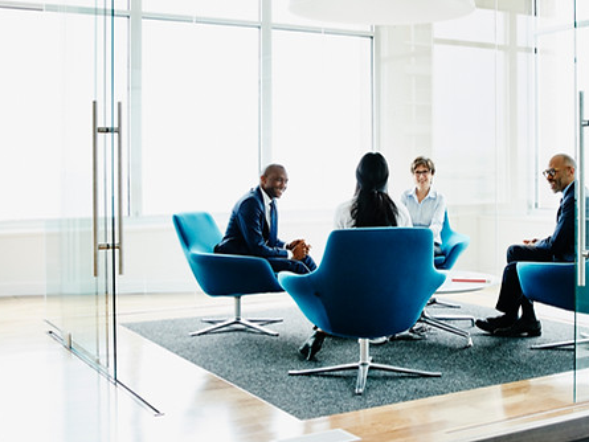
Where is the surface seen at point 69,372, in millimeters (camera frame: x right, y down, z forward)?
(-1185, 803, 5039)

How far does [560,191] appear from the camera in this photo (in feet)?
16.3

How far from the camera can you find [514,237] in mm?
8394

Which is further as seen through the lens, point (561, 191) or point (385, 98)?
point (385, 98)

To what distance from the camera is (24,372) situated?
16.7ft

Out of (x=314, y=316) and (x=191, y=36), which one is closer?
(x=314, y=316)

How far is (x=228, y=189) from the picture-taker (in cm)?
783

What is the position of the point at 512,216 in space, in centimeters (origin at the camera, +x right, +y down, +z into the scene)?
(201, -4, 839)

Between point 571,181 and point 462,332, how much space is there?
127cm

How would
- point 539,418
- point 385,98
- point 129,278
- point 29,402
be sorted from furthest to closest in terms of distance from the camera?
point 385,98 → point 129,278 → point 29,402 → point 539,418

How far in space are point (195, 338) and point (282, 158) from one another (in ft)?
8.94

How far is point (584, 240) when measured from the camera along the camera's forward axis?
3.79 metres

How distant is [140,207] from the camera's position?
7500mm

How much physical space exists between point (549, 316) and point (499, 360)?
172 centimetres

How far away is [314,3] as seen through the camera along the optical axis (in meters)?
5.32

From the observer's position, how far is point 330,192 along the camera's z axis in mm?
8644

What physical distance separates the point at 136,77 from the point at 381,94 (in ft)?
8.17

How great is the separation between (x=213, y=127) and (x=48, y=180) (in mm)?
1372

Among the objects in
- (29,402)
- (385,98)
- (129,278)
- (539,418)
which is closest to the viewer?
(539,418)

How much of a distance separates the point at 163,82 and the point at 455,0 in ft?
10.2

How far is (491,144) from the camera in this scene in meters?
8.36

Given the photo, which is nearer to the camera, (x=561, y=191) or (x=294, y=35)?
(x=561, y=191)

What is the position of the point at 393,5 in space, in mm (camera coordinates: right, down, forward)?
(580, -1255, 5370)
